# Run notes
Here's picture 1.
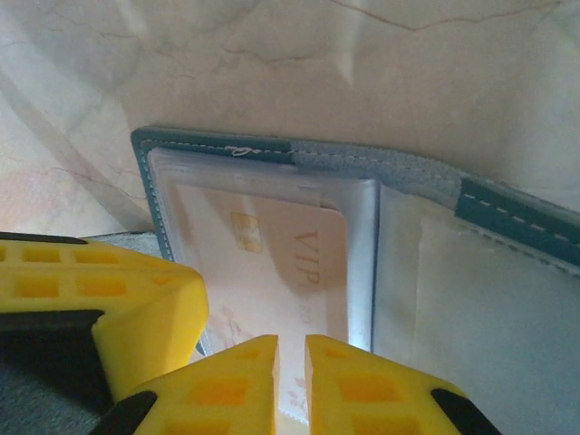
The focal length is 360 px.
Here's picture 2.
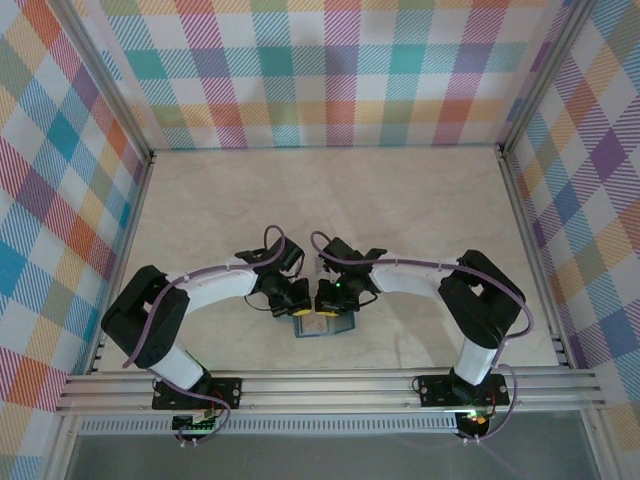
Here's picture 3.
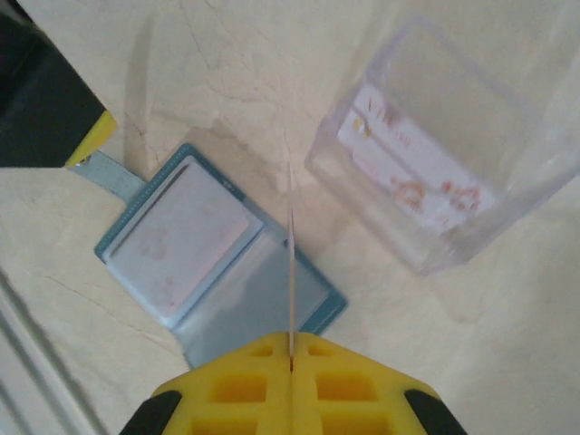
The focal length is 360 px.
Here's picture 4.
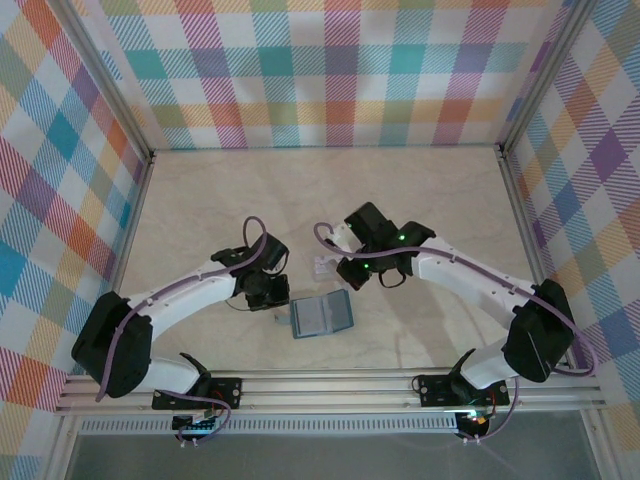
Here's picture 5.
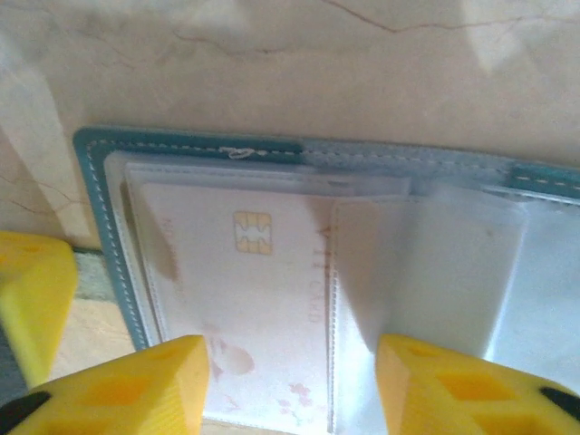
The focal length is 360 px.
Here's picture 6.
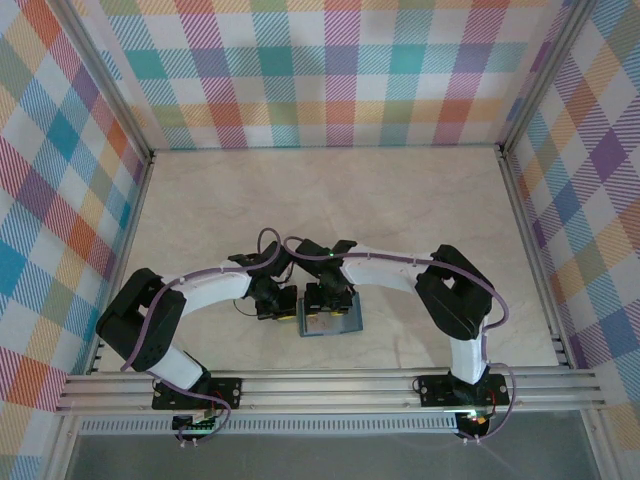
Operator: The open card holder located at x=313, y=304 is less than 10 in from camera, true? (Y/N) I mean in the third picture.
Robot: Y
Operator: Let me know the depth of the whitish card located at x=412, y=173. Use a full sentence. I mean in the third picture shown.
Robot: The estimated depth of the whitish card located at x=412, y=173 from the camera is 7.6 in.
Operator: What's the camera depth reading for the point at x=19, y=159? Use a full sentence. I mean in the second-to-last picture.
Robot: Seen from the camera, the point at x=19, y=159 lies at a depth of 4.0 in.
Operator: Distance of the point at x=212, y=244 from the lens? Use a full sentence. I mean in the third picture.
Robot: Looking through the camera, the point at x=212, y=244 is about 9.0 in away.
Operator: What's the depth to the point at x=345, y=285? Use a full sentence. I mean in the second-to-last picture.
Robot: From where the picture was taken, the point at x=345, y=285 is about 3.4 in away.
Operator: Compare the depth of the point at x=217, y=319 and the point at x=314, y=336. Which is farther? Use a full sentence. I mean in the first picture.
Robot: Of the point at x=217, y=319 and the point at x=314, y=336, the more distant from the viewpoint is the point at x=217, y=319.
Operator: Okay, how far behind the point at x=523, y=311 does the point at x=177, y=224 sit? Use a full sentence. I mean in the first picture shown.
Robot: The point at x=177, y=224 is more remote from the camera than the point at x=523, y=311 by 1.7 in.
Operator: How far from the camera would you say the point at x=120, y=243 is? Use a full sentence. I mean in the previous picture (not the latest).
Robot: The point at x=120, y=243 is at a depth of 3.9 in.
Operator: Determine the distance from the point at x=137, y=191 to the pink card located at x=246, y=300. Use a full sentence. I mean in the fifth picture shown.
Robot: The pink card located at x=246, y=300 lies at a distance from the point at x=137, y=191 of about 1.5 in.
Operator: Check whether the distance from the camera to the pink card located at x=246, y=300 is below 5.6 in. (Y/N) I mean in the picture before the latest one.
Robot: Y
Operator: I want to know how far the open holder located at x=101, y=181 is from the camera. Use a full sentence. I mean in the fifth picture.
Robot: The range from the camera to the open holder located at x=101, y=181 is 3.6 in.
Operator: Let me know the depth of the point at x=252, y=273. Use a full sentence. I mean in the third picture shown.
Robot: The z-distance from the camera to the point at x=252, y=273 is 8.9 in.
